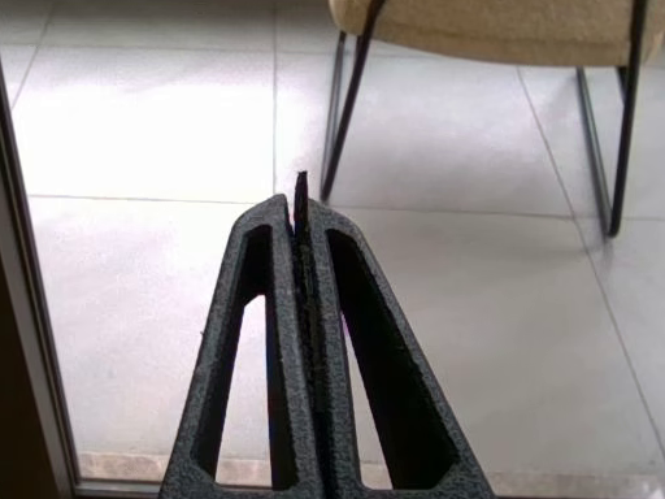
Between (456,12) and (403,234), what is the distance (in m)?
0.434

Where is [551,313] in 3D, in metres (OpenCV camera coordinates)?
(0.382, 0.117, 1.568)

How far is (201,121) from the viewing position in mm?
1939

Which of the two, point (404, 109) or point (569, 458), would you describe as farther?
point (404, 109)

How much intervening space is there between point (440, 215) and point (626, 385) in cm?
48.7

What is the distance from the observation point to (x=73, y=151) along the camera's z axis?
181.3cm

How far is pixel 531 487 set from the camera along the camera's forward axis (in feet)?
4.205

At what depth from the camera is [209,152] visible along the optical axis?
6.073ft

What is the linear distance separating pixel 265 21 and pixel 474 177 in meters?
0.808

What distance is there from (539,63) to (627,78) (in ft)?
0.491

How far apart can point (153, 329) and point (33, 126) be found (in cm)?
67.3

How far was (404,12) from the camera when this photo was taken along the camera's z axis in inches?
58.66

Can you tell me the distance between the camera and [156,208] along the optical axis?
170.3cm

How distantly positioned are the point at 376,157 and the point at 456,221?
0.246 m

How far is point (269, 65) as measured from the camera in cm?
213.1

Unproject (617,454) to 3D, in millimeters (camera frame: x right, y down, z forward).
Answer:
(432, 318, 1356)

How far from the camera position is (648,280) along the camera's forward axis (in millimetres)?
1651

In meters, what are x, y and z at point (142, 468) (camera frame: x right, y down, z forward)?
(-0.292, 0.334, 1.248)

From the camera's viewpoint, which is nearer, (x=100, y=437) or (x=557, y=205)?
(x=100, y=437)

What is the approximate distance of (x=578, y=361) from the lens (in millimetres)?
1490
